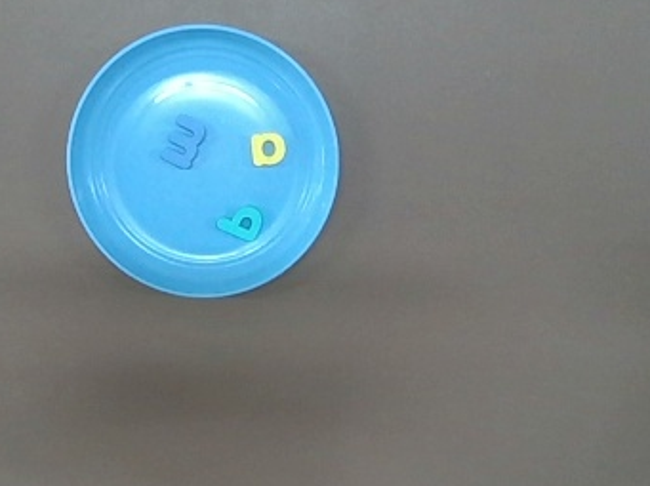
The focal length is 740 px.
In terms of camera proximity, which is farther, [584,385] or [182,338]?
[584,385]

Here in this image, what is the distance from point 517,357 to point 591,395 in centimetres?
7.2

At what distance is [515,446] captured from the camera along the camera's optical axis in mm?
627

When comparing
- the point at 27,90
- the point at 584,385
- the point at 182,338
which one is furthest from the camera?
the point at 584,385

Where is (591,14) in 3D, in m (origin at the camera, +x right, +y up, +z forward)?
(0.192, 0.166, 0.571)

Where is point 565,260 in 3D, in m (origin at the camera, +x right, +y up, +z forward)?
(0.185, -0.014, 0.603)

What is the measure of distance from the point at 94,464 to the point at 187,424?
0.282 feet

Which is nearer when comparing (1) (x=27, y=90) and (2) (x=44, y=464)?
(1) (x=27, y=90)

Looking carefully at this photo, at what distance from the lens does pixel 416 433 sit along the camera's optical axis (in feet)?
2.015

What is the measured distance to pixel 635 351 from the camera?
0.624 meters

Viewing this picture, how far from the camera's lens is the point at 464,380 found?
2.005 ft

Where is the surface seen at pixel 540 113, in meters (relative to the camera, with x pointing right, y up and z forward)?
(0.158, 0.096, 0.580)

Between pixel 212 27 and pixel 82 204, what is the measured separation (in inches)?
6.22

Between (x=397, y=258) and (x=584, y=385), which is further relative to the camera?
(x=584, y=385)

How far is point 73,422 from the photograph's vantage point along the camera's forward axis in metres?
0.578

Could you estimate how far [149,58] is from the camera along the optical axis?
52.5 centimetres

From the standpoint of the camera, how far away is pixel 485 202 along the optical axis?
1.925 feet

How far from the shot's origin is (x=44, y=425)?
0.576 metres

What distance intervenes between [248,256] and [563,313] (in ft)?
0.835

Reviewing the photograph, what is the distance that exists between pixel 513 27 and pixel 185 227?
0.927 feet

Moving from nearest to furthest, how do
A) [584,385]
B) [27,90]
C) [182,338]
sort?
[27,90] → [182,338] → [584,385]

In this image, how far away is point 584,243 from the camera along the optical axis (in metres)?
0.602

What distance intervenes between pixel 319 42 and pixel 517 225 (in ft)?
0.678
